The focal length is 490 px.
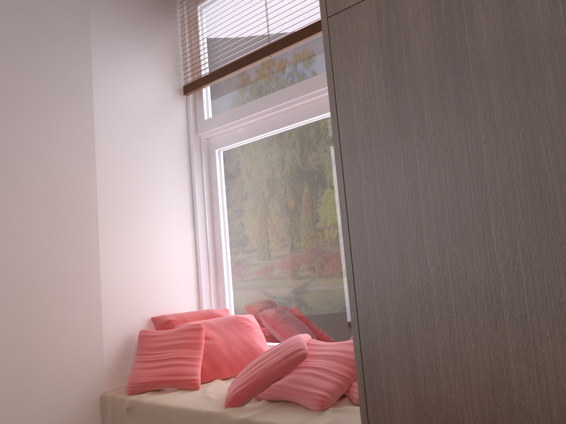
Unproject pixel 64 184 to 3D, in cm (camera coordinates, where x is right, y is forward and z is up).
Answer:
(-104, 233, 13)

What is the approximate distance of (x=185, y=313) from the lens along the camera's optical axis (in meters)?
2.58

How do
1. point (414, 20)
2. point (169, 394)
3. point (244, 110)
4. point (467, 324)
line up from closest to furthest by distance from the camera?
point (467, 324)
point (414, 20)
point (169, 394)
point (244, 110)

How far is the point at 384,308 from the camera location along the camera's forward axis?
1.38 metres

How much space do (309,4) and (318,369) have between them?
1.65m

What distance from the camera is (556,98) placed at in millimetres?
1114

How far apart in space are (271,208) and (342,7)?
1.31 meters

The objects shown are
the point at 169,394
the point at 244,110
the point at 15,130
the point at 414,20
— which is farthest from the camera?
the point at 244,110

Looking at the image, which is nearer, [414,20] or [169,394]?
[414,20]

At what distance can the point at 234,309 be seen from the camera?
2.79 metres

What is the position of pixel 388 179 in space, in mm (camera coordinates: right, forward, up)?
(298, 1381, 91)

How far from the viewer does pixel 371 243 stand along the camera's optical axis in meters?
1.41

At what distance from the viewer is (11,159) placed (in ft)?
7.25

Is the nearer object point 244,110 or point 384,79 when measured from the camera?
point 384,79

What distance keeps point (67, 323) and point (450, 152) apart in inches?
73.0

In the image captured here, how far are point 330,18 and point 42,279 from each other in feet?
5.51

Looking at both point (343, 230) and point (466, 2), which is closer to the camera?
point (466, 2)

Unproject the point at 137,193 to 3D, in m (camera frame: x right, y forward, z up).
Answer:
(-0.77, 2.59, 0.10)

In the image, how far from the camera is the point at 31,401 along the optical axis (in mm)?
2120

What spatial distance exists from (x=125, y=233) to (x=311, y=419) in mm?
1396

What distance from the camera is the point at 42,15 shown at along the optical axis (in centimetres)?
238

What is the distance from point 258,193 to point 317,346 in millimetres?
986

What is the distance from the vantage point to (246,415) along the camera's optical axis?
1702 mm
